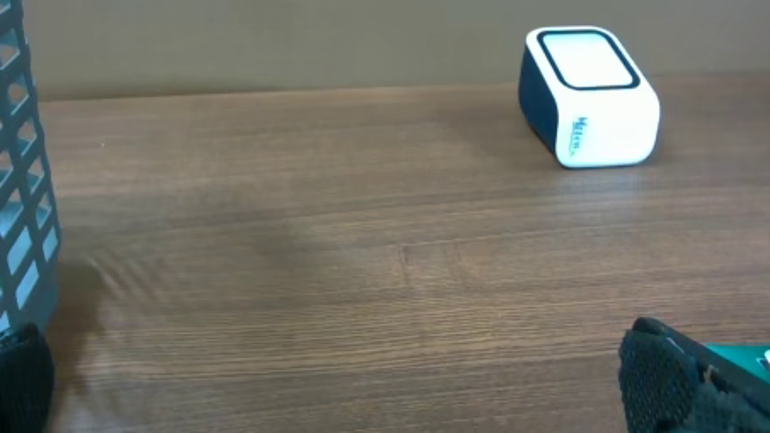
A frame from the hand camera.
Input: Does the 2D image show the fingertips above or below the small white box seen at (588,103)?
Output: Below
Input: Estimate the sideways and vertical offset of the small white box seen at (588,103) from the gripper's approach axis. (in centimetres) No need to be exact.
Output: 20 right, 9 down
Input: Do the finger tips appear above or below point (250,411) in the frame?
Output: Above
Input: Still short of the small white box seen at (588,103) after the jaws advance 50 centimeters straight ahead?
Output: Nope
